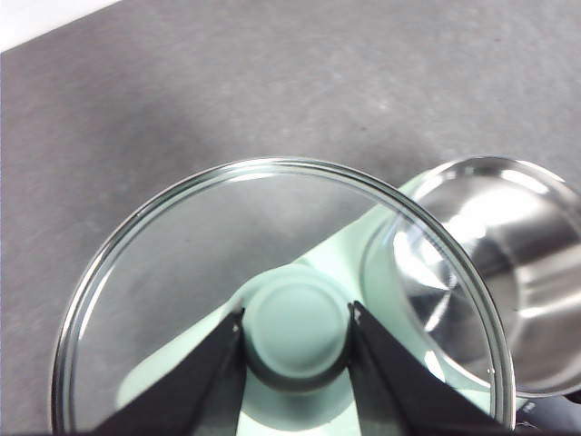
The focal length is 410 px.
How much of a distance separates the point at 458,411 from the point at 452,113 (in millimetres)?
451

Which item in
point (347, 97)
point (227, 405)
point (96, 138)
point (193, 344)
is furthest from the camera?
point (347, 97)

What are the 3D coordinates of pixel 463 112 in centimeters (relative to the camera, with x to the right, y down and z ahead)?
(18.9, -12.1, 47.1)

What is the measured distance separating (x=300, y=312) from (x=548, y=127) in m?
0.483

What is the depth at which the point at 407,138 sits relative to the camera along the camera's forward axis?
453 mm

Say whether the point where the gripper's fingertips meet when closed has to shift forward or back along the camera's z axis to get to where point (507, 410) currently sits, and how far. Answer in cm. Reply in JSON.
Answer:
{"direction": "forward", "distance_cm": 1.9}

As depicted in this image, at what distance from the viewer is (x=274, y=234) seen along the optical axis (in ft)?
1.285

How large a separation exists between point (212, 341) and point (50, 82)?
17.64 inches

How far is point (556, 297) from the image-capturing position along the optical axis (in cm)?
32.2

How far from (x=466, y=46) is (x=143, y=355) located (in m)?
0.489

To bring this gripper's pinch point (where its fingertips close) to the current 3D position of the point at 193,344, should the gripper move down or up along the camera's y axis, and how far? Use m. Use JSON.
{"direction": "down", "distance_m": 0.022}

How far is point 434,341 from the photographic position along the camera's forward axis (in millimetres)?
245

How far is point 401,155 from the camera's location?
44.5 cm

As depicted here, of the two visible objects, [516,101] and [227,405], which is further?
[516,101]

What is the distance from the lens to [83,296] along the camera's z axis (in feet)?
0.469

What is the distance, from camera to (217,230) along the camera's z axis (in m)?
0.388

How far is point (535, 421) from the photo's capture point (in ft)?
1.025

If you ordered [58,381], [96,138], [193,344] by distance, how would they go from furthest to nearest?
[96,138] → [193,344] → [58,381]

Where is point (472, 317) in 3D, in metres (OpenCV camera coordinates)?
(0.066, 0.037, 0.157)

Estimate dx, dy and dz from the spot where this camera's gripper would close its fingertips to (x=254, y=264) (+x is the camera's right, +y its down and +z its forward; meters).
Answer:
(-0.040, 0.013, 0.255)

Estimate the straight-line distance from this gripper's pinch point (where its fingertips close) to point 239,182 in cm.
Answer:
6.9

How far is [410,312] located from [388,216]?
9.2 cm

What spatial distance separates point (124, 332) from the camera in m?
0.350

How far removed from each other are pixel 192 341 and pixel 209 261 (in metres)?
0.212

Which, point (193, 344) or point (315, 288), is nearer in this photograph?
point (315, 288)

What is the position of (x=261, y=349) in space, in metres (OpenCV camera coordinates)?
(-0.009, 0.033, 0.104)
